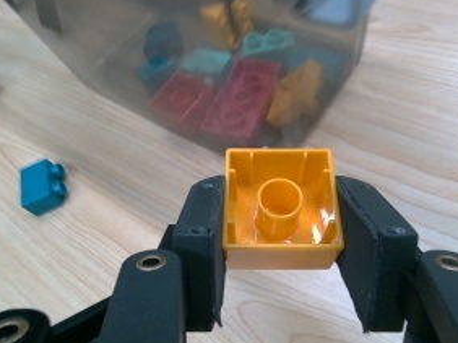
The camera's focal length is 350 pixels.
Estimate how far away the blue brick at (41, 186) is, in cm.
23.6
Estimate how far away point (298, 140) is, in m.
0.211
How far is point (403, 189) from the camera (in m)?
0.189
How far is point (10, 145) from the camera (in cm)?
27.1
